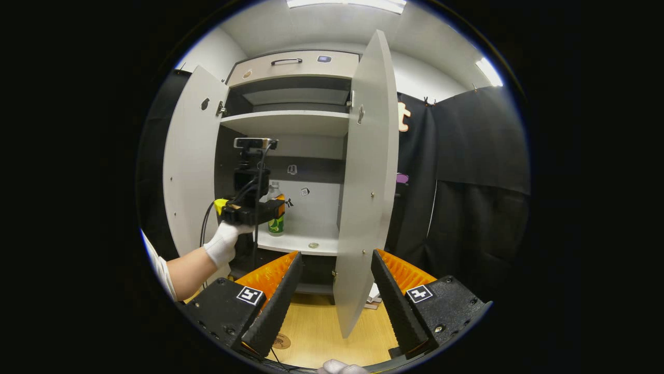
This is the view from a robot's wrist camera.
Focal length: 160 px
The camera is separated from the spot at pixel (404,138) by 95.7 cm.
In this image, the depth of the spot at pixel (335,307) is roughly 50.3 cm.
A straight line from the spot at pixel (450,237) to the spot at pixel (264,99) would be 148.5 cm long.
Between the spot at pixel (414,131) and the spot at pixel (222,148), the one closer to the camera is the spot at pixel (222,148).
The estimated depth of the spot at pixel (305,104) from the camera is 61.3 cm.
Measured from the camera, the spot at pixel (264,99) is 53.5 cm away.
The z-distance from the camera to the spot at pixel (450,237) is 84.6 cm.
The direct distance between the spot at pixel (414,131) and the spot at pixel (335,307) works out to 131.7 cm.
